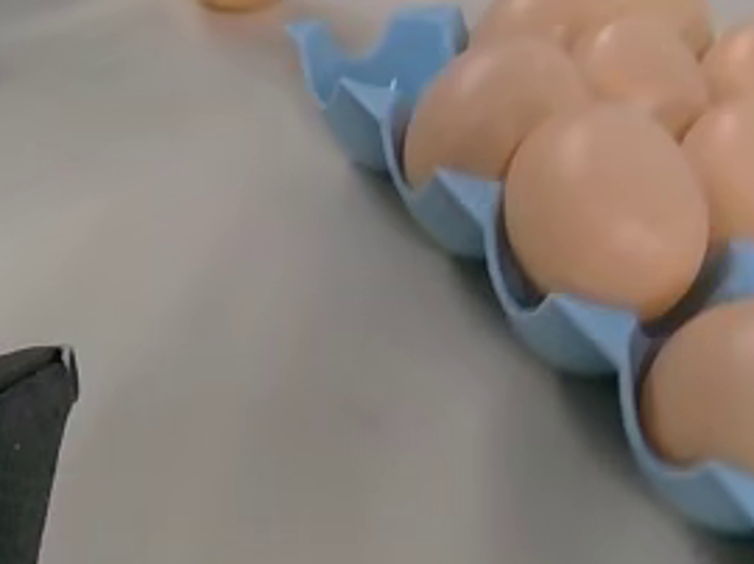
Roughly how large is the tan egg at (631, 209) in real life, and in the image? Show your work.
Actual size ≈ 4.2 cm
Edge pixels: (506, 178), (704, 228)
Size in pixels = √((704 - 506)² + (228 - 178)²) = 204 px
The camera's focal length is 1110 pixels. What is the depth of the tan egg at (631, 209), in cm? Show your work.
Distance from the camera = focal length × actual size / size in pixels = 1110 × 4.2 / 204 = 22.9 cm
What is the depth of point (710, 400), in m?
0.199
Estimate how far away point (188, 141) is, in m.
0.301
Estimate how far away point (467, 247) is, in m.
0.259
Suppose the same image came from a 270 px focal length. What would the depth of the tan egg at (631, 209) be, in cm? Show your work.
Distance from the camera = focal length × actual size / size in pixels = 270 × 4.2 / 204 = 5.6 cm
